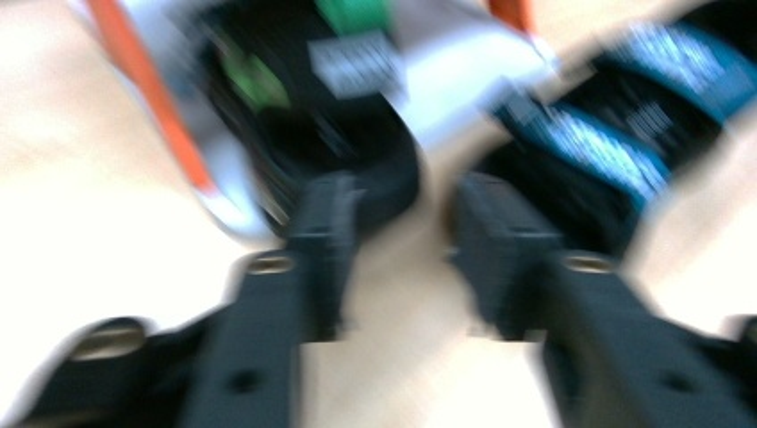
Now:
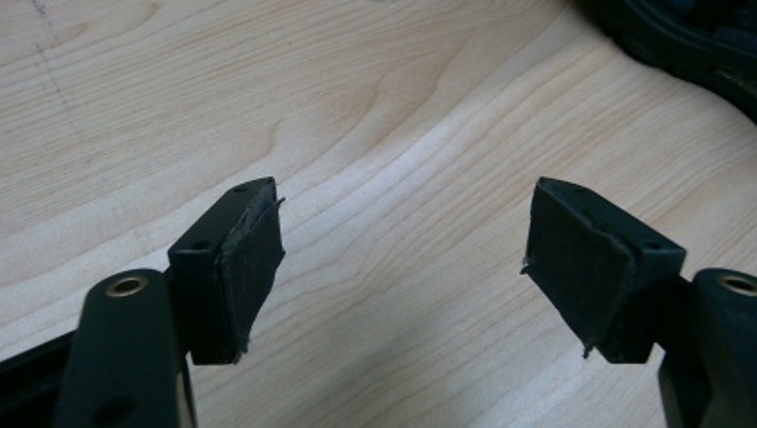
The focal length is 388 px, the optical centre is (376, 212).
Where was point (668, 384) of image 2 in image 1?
on the gripper
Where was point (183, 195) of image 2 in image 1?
out of view
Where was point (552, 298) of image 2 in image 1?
on the gripper
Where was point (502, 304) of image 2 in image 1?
out of view
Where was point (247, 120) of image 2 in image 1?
out of view
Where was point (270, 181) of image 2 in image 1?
on the gripper
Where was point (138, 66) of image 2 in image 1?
out of view
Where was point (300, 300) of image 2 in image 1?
out of view
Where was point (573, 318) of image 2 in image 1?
on the gripper
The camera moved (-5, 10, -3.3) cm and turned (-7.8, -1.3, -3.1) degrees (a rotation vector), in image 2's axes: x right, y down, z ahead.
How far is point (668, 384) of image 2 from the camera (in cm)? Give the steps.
Same point in image 1: it moves with the camera, so can't triangulate
Depth by eye ≈ 6.6 cm
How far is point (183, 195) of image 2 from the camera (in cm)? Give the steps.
Same point in image 1: out of view, so can't triangulate
Depth by eye ≈ 14.4 cm
